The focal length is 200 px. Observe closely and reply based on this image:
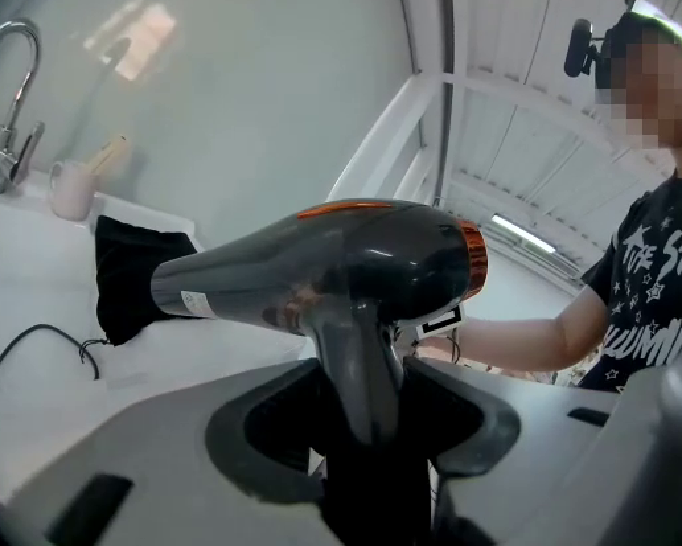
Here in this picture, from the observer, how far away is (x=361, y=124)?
1.107 meters

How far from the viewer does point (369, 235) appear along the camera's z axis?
9.8 cm

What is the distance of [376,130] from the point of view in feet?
3.935

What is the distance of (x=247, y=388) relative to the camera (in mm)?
76

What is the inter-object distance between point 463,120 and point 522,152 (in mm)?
772

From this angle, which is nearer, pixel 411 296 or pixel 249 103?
pixel 411 296

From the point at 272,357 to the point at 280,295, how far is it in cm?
19.8

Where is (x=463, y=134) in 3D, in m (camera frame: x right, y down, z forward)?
(1.408, -1.628, 1.776)

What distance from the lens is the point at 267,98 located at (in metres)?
0.584

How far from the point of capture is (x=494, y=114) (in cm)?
127.9

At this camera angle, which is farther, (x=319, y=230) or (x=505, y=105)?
(x=505, y=105)

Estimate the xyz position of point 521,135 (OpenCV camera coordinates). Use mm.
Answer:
(1801, -1385, 1284)

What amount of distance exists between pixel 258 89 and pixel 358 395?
2.934 ft

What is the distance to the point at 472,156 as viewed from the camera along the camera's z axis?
2048mm

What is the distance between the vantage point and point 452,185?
2749mm

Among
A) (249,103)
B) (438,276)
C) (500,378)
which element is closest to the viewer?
(500,378)

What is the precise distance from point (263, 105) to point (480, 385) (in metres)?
0.924

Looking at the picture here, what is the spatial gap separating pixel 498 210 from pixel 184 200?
143.24 inches

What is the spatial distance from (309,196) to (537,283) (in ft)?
14.991

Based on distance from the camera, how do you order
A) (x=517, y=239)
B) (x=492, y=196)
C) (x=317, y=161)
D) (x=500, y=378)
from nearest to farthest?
(x=500, y=378) < (x=317, y=161) < (x=492, y=196) < (x=517, y=239)

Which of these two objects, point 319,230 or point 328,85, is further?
point 328,85

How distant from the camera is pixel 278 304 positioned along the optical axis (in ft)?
0.367

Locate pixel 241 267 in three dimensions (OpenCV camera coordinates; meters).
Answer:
(-0.059, -0.003, 0.113)
